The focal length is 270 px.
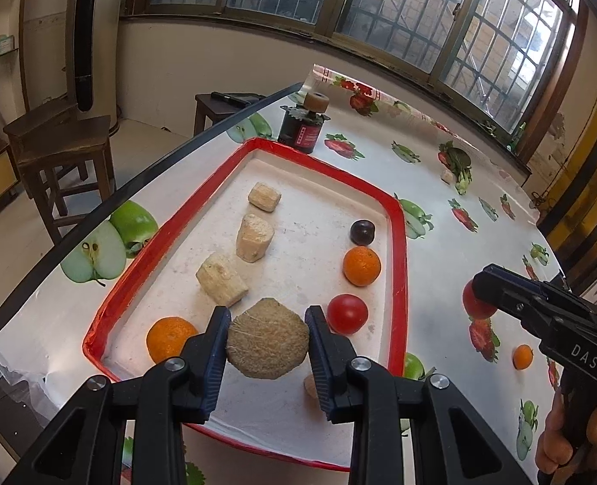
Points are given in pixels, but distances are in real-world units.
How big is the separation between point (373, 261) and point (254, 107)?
34.1 cm

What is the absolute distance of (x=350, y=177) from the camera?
325 mm

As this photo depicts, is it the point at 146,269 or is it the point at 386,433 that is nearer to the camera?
the point at 386,433

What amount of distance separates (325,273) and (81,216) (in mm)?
1149

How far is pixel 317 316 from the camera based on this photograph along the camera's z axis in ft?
0.365

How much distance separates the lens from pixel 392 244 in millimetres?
297

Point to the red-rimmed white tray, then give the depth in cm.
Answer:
(395, 237), 29.8 cm

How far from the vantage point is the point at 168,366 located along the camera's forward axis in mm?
72

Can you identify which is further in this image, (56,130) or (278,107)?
(56,130)

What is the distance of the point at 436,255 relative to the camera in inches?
13.15

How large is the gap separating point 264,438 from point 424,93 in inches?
58.44

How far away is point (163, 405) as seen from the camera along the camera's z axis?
0.183 feet

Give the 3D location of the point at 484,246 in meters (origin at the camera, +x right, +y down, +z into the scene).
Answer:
(0.354, 0.006, 0.415)

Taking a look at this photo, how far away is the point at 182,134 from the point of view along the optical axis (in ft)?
5.457

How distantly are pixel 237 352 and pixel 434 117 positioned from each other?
1.497 meters

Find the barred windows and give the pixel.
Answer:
[410, 17]

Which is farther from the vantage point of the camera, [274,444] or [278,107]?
[278,107]

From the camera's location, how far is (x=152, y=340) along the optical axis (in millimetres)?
131

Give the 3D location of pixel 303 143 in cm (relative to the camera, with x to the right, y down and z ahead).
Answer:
(1.0, -14.4, 37.3)
